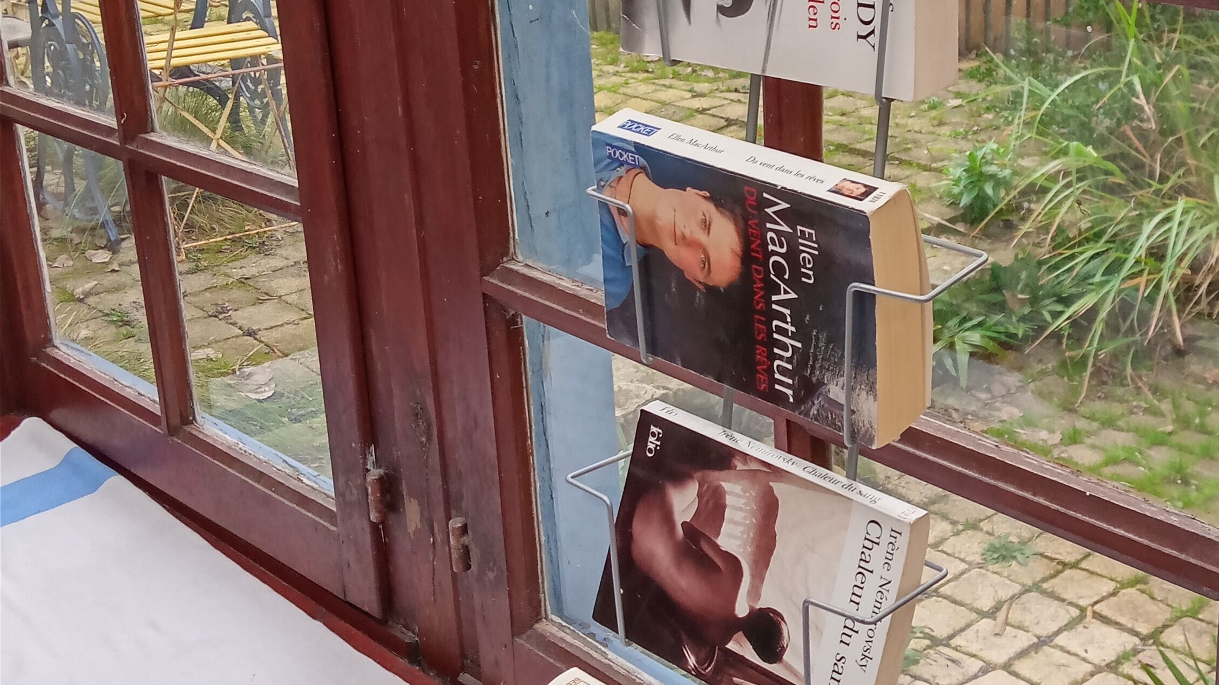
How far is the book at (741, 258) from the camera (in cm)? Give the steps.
Opposite edges: (603, 278), (930, 278)
Real span ≈ 14.8 cm
Span in pixels = 930 − 603 = 327 px
Focal length ≈ 1810 px
Depth = focal length × real span ÷ span in pixels = 1810 × 14.8 ÷ 327 = 81.9 cm
